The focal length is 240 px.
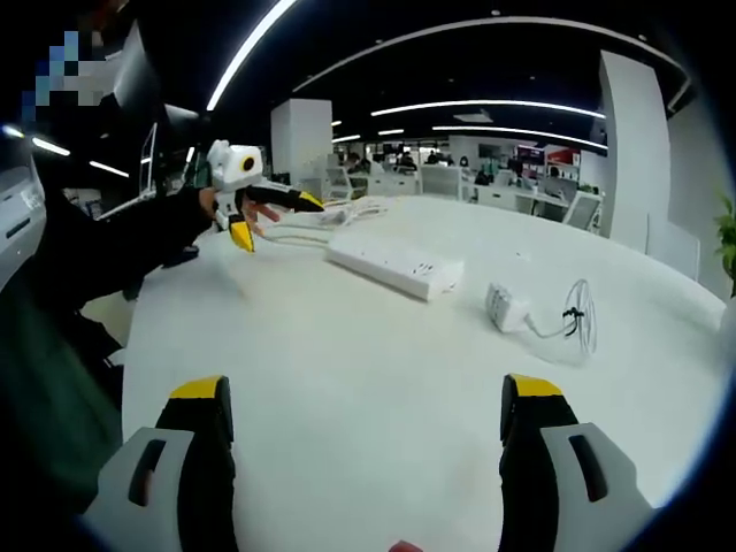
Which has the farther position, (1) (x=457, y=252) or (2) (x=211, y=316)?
(1) (x=457, y=252)

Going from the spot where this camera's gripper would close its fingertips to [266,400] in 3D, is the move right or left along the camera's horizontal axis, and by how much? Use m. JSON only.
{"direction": "left", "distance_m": 0.088}

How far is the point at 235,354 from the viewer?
19.9cm

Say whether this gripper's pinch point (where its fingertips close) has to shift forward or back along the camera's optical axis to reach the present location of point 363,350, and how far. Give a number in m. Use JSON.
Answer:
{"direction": "forward", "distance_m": 0.081}

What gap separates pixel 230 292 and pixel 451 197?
2298 millimetres

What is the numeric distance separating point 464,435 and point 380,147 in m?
5.56

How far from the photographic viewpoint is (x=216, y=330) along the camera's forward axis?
23.0 centimetres

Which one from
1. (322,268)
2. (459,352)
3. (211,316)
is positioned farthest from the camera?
(322,268)

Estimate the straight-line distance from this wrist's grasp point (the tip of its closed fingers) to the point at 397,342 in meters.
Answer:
0.09

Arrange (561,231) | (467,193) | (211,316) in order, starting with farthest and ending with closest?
(467,193) → (561,231) → (211,316)

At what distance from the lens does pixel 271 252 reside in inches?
17.89

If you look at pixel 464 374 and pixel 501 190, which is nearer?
pixel 464 374

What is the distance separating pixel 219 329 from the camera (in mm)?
233

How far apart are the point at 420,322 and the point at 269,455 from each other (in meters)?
0.19

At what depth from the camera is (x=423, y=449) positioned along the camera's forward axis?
0.394 feet

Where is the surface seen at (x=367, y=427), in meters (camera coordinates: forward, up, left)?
(0.138, -0.100, 0.000)

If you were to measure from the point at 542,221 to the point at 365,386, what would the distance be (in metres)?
0.87

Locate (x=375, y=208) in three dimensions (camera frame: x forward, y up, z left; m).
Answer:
(0.699, 0.197, -0.023)

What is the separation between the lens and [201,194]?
32.5 centimetres

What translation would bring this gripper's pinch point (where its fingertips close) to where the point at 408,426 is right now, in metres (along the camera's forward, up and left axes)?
(0.010, -0.045, -0.016)

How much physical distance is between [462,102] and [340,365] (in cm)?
499.5

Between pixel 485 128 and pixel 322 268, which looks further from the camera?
pixel 485 128

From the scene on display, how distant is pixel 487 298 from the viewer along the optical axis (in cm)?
24.0

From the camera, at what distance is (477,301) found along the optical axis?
27.0 centimetres

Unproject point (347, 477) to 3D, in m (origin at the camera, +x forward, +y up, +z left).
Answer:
(0.104, -0.117, 0.012)

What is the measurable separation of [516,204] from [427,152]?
135.41 inches

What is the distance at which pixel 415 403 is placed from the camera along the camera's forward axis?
0.15 metres
